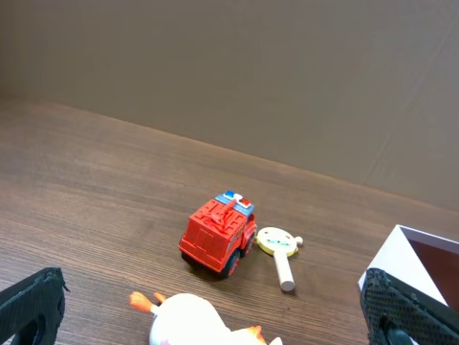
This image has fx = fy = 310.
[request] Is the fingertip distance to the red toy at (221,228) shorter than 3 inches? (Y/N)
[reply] N
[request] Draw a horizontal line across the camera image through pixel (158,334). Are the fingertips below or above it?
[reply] above
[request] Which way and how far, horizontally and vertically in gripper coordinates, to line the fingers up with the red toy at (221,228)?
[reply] right by 0.2 inches, down by 4.2 inches
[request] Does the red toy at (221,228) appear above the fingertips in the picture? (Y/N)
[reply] Y
